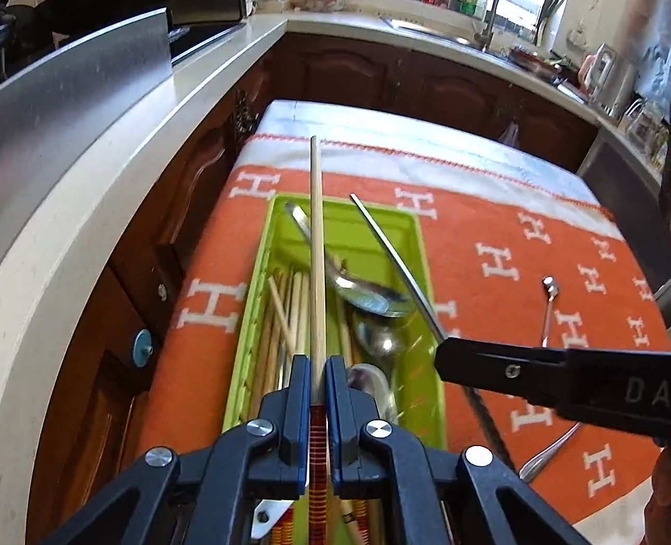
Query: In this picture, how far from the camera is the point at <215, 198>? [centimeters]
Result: About 44.7 centimeters from the camera.
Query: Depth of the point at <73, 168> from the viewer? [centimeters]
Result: Somewhere near 16.9 centimeters.
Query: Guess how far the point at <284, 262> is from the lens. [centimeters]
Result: Somewhere near 26.0 centimeters.
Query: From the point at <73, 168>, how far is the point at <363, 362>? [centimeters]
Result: roughly 25.4 centimeters
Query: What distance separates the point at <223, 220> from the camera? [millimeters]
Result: Approximately 285 millimeters.
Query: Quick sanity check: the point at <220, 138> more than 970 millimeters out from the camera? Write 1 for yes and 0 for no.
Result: 0
